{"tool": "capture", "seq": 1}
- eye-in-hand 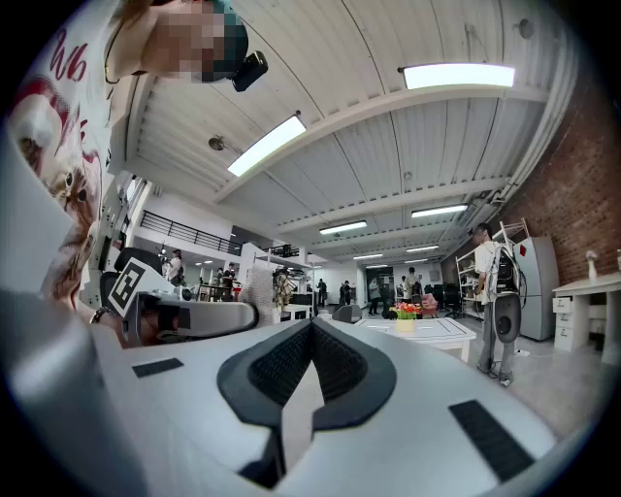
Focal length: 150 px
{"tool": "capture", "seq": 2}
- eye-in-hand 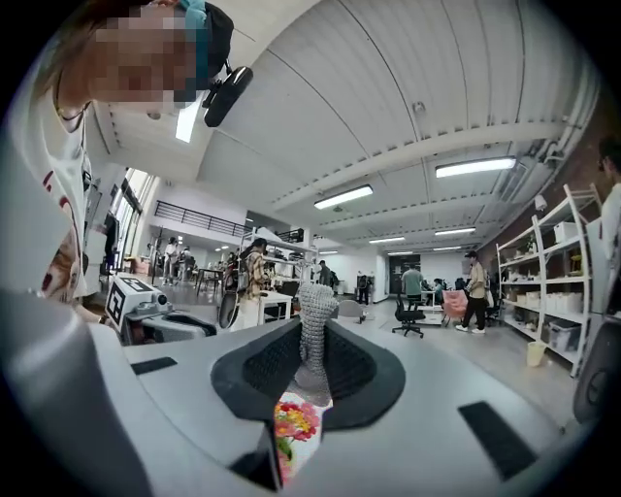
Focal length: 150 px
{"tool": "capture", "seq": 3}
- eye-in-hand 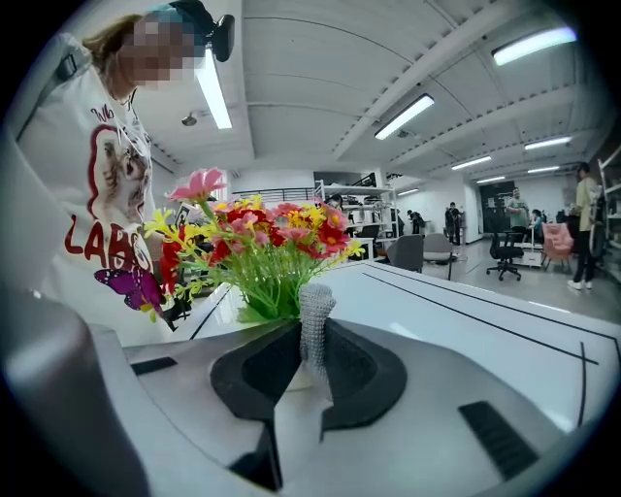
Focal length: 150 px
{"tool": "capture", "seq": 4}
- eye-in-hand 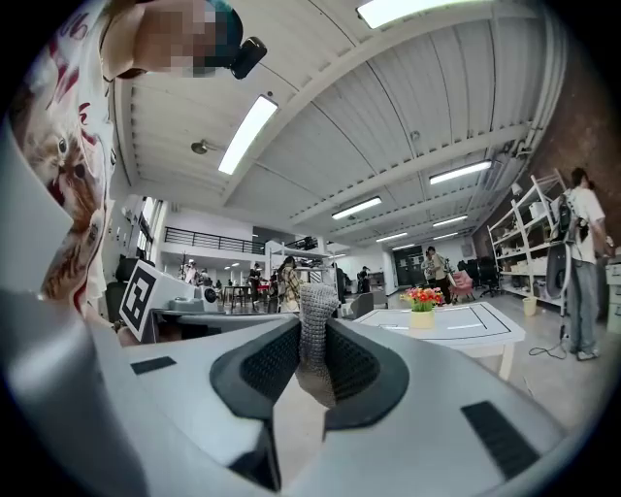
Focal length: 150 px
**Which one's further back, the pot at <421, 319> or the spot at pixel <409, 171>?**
The spot at pixel <409, 171>

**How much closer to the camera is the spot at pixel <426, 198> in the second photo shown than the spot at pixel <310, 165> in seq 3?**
0.87m

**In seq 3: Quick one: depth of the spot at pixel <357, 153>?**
3.48m

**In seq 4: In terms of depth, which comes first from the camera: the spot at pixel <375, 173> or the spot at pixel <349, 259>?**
The spot at pixel <375, 173>

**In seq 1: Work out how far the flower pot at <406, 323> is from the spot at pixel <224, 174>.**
3.26m

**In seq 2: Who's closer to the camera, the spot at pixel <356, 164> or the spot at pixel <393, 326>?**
The spot at pixel <356, 164>

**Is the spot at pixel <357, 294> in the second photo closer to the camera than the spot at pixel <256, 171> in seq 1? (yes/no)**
No

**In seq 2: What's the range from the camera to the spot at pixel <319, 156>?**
2.13m

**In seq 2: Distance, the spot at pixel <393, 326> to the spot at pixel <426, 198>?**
3.13m

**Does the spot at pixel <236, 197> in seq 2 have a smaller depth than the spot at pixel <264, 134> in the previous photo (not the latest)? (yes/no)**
No

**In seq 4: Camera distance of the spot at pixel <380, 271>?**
5.26m

